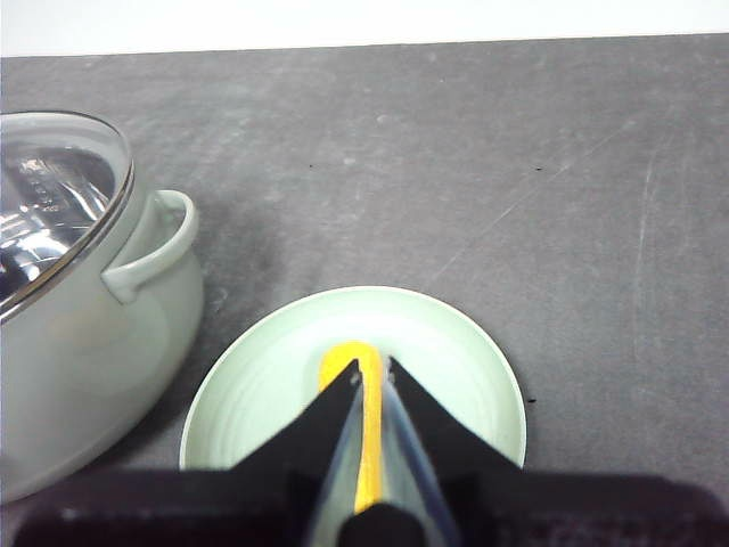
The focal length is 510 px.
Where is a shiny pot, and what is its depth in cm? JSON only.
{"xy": [103, 278], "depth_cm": 27.3}
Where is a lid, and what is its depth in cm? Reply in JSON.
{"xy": [66, 162], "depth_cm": 38.1}
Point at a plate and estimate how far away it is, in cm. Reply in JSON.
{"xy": [259, 386], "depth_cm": 34.8}
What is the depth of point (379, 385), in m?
0.31
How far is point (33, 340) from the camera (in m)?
0.25
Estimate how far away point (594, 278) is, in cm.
38.6
